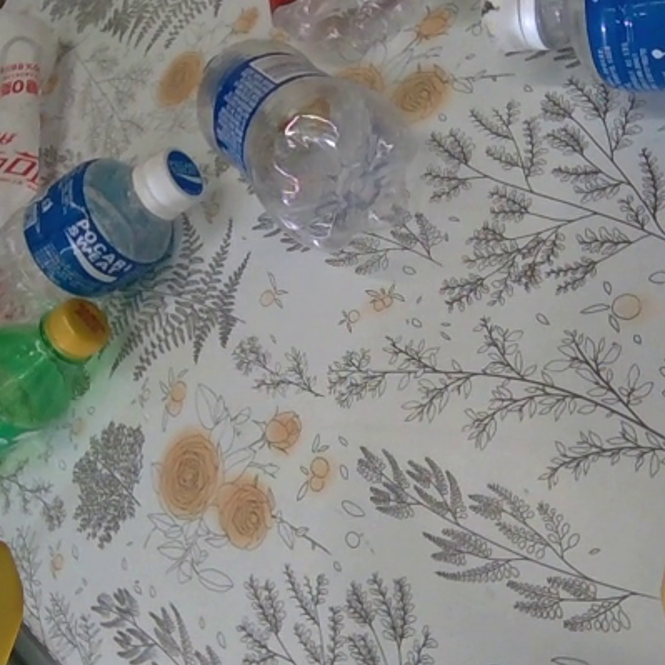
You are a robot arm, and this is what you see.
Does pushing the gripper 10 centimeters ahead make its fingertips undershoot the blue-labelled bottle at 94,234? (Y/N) Y
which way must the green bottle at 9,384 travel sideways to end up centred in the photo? right
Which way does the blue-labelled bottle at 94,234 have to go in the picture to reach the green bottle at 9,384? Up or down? down
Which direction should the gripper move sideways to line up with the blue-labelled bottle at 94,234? left
